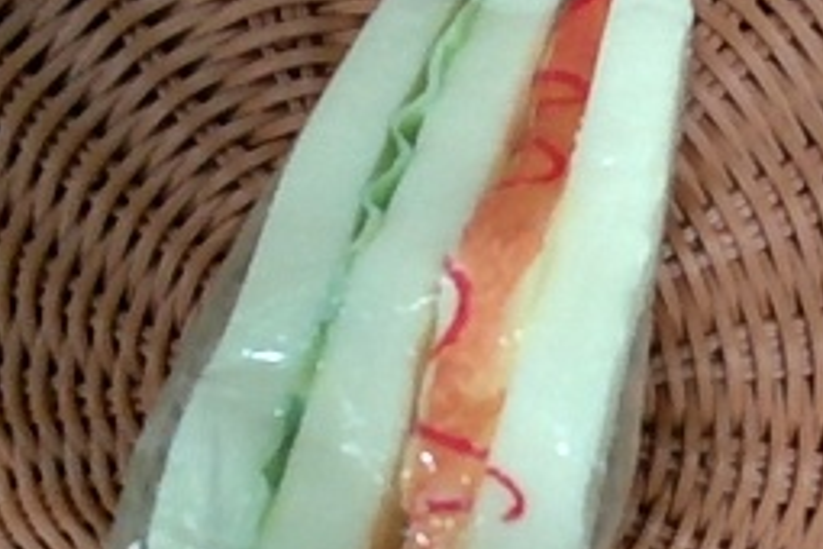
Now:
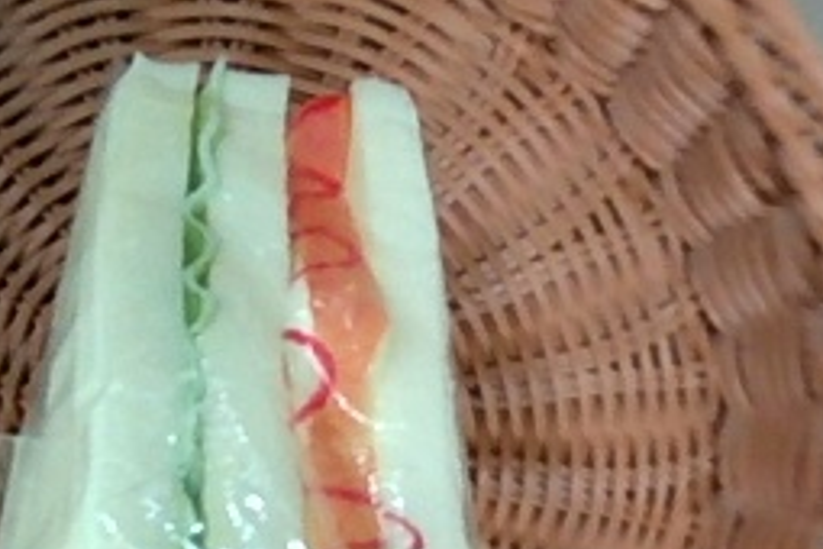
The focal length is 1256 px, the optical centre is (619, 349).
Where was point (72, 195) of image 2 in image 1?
[220, 91]
